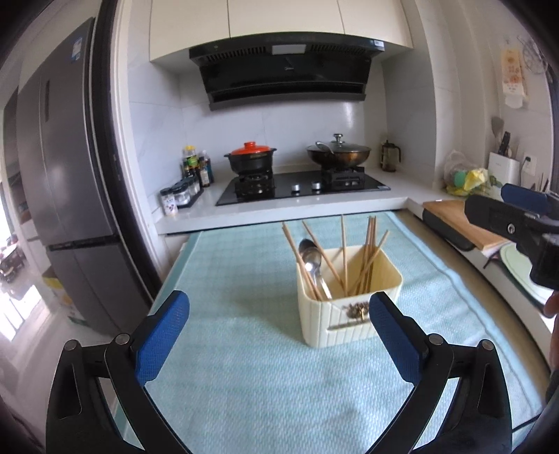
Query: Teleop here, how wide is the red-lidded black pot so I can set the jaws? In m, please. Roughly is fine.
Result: Approximately 0.20 m
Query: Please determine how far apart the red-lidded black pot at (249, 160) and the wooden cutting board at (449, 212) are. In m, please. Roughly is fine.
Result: Approximately 0.84 m
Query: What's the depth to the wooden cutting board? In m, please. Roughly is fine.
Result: Approximately 0.57 m
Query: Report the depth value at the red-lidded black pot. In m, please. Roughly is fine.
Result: Approximately 0.92 m
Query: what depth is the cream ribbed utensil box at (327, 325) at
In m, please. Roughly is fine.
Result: Approximately 0.31 m
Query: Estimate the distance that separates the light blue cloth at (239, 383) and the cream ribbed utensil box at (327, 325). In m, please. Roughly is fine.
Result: Approximately 0.18 m
